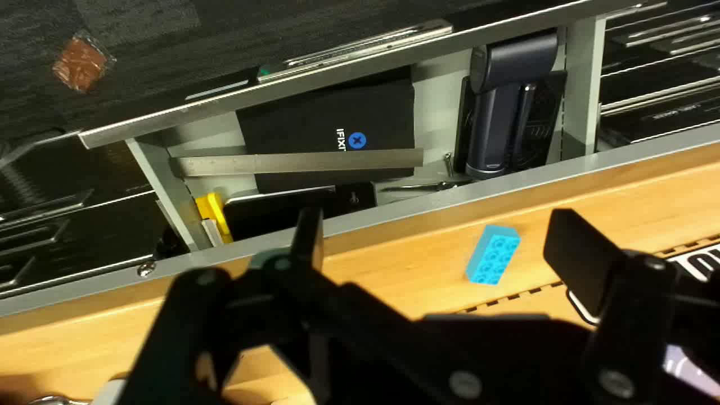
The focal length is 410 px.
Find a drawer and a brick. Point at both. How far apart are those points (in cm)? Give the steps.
Drawer: pixel (214, 109), depth ≈ 44.9 cm
Brick: pixel (492, 256), depth ≈ 45.2 cm
Difference across the image ≈ 34.3 cm
Depth difference = 45.2 - 44.9 = 0.3 cm
Distance = √(difference across the image² + depth difference²) = √(34.3² + 0.3²) = 34.3 cm
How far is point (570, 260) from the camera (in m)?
0.144
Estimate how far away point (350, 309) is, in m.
0.088
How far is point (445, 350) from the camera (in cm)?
7.4
